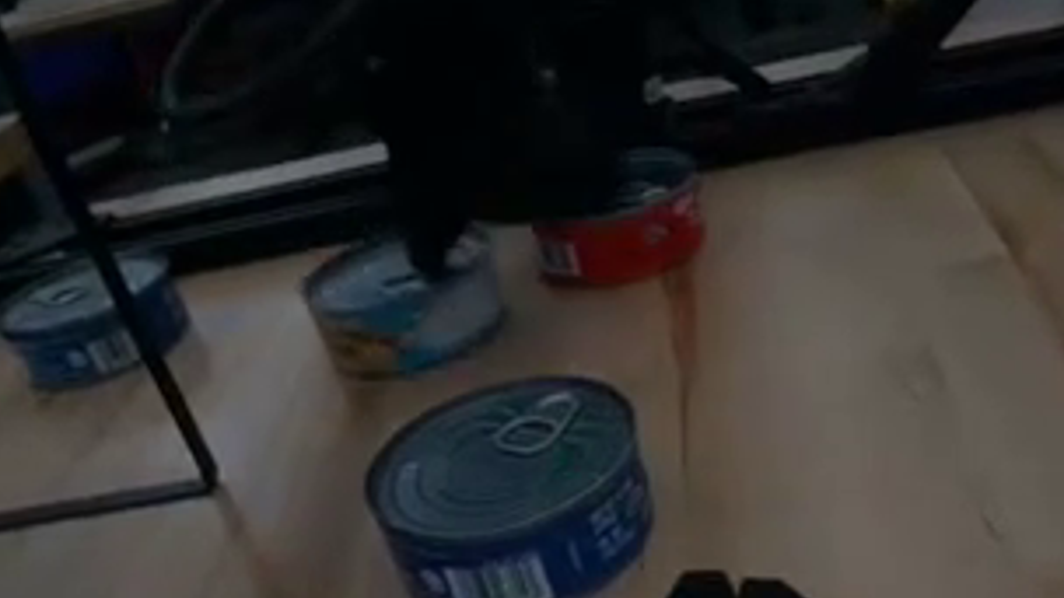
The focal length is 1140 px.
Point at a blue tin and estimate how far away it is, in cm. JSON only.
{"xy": [64, 330], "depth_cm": 51.1}
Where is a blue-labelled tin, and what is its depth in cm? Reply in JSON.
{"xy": [509, 487], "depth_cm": 33.0}
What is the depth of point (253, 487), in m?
0.420
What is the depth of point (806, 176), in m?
0.569
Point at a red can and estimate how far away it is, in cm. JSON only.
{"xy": [617, 250], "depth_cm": 49.4}
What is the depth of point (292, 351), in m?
0.514
